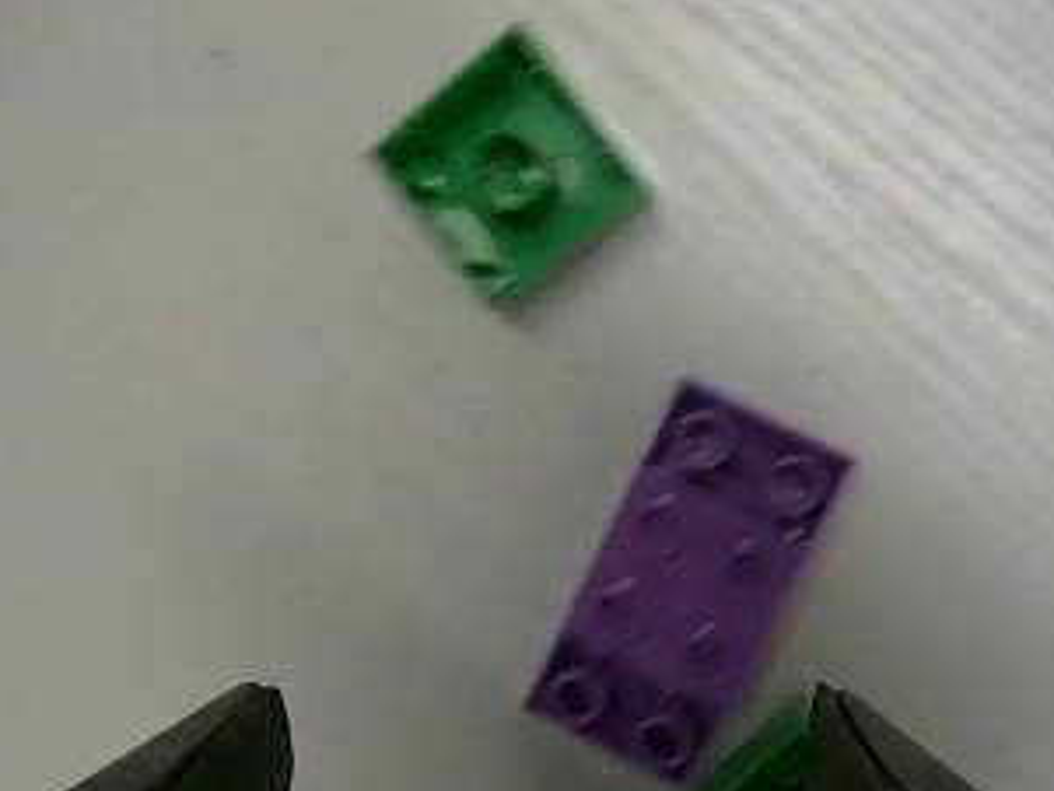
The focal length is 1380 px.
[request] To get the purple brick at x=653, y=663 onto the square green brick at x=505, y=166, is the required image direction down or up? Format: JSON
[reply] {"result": "up"}
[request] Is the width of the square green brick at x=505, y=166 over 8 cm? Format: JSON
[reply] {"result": false}
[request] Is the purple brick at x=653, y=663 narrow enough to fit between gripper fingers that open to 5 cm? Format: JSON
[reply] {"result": true}
